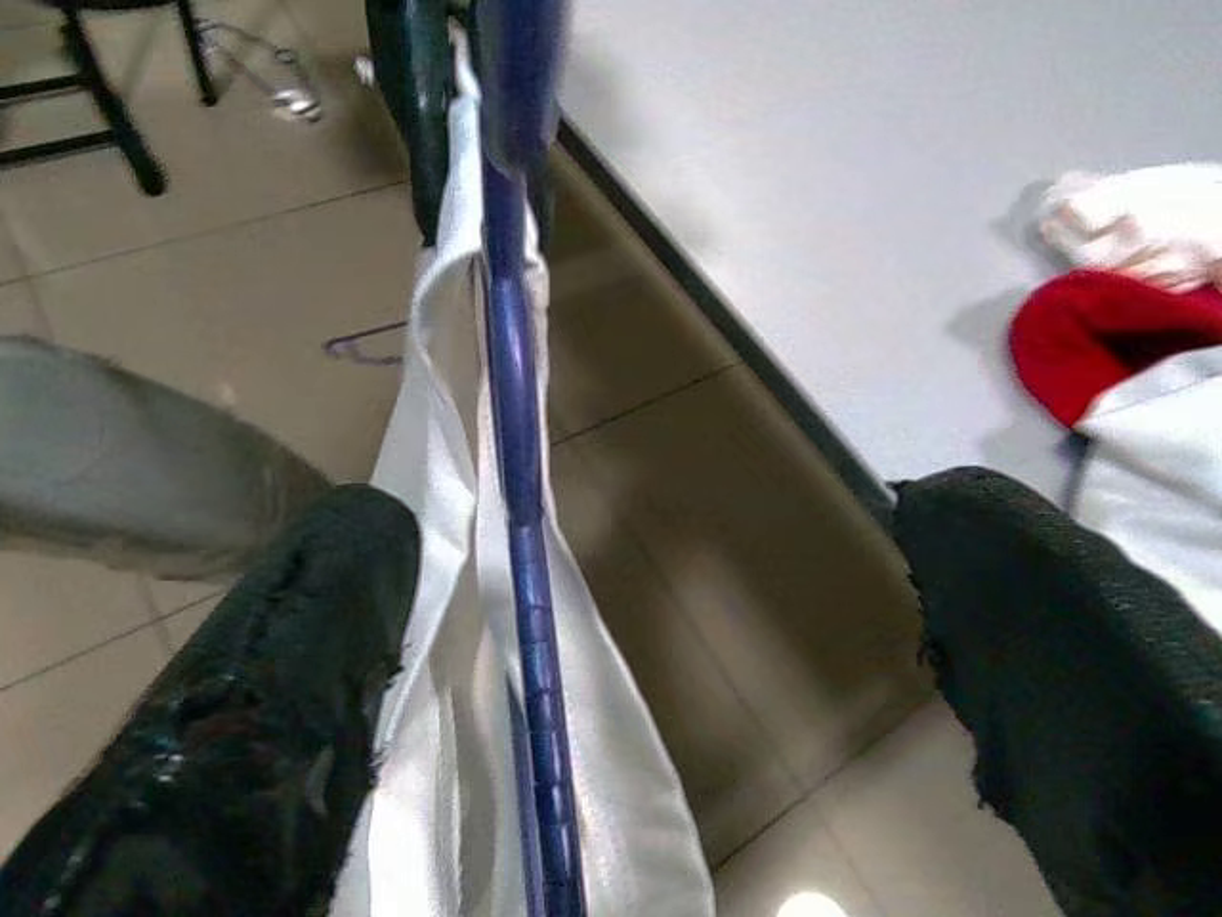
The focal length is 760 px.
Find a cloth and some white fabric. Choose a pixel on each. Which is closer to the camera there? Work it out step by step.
Cloth: pixel (302, 639), depth ≈ 6.8 cm
White fabric: pixel (1148, 224), depth ≈ 35.6 cm
Depths: 6.8 < 35.6
Answer: cloth
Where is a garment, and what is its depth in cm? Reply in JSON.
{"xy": [1121, 354], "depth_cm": 30.9}
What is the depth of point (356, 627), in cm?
7.5
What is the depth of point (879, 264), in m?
0.35
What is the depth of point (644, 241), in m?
0.34
